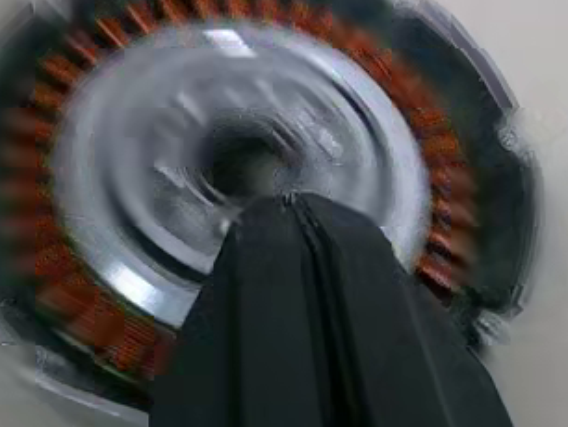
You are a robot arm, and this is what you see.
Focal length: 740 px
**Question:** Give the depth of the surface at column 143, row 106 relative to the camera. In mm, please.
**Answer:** From the viewpoint of this photo, the surface at column 143, row 106 is 120 mm away.

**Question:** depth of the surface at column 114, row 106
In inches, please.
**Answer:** The z-distance from the camera to the surface at column 114, row 106 is 4.7 in.

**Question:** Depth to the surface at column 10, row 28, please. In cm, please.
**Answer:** The camera sees the surface at column 10, row 28 at a depth of 11.6 cm.

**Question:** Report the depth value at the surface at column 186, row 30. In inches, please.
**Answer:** Relative to the camera, the surface at column 186, row 30 sits at a depth of 5.1 in.

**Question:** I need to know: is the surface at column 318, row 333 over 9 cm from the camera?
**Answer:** Nope.

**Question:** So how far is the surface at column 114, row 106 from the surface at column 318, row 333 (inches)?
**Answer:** The direct distance between the surface at column 114, row 106 and the surface at column 318, row 333 works out to 2.6 in.

